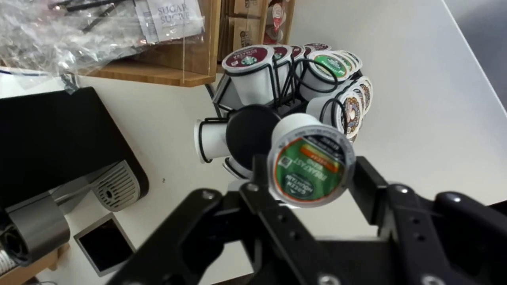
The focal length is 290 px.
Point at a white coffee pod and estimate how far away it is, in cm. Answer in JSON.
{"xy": [309, 164], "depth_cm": 16.0}
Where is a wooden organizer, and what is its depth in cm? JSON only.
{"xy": [190, 77], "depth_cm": 33.5}
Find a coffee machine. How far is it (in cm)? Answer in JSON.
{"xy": [60, 135], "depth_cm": 67.1}
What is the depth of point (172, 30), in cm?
32.0
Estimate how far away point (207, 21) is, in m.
0.336
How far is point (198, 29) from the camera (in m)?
0.328
